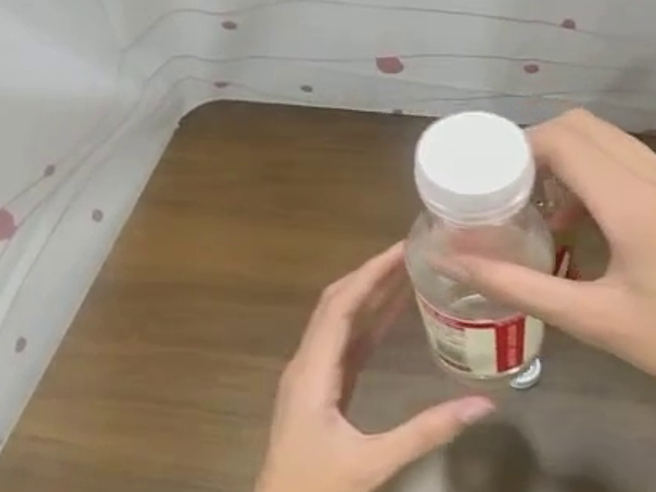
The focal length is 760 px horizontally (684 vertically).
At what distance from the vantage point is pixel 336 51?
0.692 metres

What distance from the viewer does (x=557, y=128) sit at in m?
0.272

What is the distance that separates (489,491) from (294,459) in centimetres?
22.2

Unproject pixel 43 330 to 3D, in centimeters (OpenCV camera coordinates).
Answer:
(-22.1, 7.5, 65.6)

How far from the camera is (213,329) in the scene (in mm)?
633

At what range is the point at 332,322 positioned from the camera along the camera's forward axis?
35.6 cm

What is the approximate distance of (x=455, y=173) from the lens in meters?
0.249

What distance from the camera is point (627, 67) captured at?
61.7cm

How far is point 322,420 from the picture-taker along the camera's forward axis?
1.144 ft

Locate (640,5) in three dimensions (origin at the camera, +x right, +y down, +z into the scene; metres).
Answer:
(0.235, -0.204, 0.550)

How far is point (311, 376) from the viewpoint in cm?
35.3

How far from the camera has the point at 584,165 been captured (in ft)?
0.835

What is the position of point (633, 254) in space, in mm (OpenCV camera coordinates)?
(102, 3, 243)
